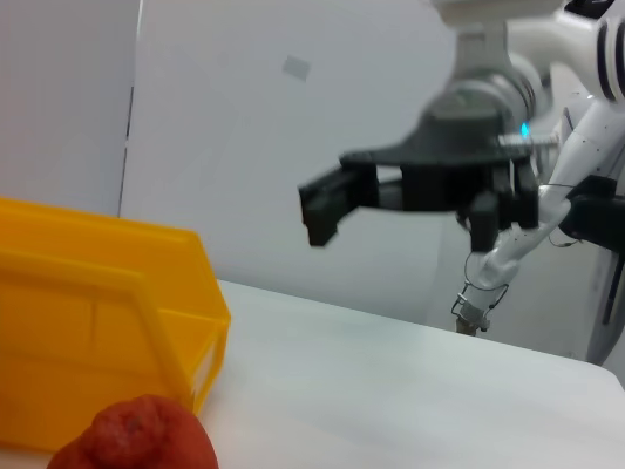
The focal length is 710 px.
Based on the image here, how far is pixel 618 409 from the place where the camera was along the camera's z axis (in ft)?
2.164

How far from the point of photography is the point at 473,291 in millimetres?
2015

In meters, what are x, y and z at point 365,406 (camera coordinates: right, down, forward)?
(0.042, 0.136, 0.564)

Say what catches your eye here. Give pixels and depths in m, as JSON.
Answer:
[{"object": "bin", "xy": [66, 318], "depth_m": 0.390}]

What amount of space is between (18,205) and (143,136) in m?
0.381

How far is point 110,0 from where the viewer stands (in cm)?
79.2

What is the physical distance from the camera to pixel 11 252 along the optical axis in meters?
0.381

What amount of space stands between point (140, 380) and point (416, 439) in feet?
0.733

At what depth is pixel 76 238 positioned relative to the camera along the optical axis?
510mm

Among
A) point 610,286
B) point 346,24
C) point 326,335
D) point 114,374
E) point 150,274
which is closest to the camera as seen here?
point 114,374

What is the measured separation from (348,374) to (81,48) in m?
0.438

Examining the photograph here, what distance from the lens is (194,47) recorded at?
85.6 cm

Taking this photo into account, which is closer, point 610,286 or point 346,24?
point 346,24

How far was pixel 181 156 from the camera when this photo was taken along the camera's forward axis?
2.881 ft

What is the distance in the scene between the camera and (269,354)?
64.1 cm

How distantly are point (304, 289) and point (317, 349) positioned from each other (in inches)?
8.29

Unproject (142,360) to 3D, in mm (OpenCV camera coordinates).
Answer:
(-95, 70, 393)

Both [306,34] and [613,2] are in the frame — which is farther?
[613,2]
